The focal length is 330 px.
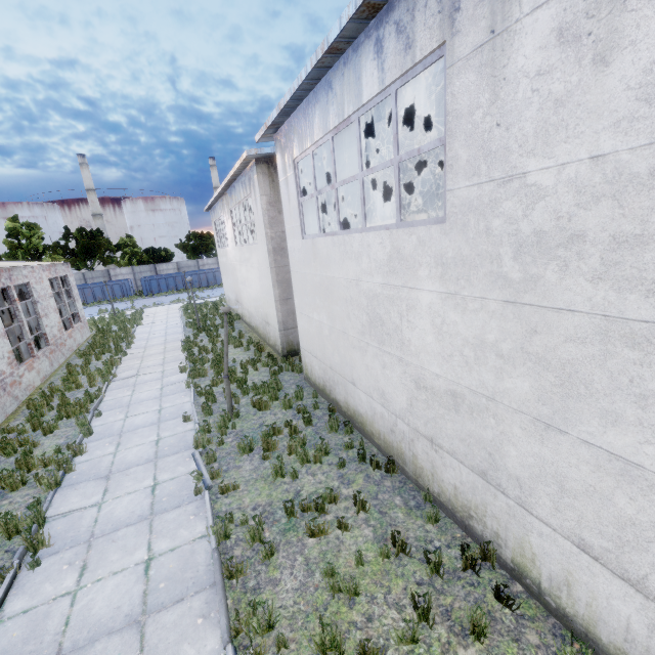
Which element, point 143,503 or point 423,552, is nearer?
point 423,552

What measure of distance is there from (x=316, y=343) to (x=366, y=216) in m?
4.61

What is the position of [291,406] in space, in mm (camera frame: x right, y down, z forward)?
(-1099, 2399, 9906)

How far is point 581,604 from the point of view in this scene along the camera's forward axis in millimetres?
3748

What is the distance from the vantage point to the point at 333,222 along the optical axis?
11.0 meters

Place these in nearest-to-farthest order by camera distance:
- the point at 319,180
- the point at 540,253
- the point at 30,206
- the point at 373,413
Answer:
the point at 540,253
the point at 373,413
the point at 319,180
the point at 30,206

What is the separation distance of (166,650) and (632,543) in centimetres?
551

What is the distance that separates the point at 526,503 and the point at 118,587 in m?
6.10

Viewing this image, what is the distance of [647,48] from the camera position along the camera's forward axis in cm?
241

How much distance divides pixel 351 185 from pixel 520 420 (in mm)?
9270

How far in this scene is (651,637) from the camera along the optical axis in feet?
10.4

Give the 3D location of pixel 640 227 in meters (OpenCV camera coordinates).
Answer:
(2.52, -0.80, 2.64)

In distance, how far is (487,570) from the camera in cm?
477

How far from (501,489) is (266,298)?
472 inches

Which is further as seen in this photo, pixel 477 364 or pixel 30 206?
pixel 30 206

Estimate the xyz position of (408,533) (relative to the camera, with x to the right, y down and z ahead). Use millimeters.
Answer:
(1359, 3444, 5469)

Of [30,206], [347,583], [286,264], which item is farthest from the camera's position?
[30,206]

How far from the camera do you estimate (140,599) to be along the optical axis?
4.86 metres

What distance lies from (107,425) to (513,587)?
10875 mm

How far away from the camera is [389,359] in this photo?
21.1ft

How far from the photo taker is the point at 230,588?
192 inches

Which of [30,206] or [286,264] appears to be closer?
[286,264]

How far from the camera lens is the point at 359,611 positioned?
174 inches
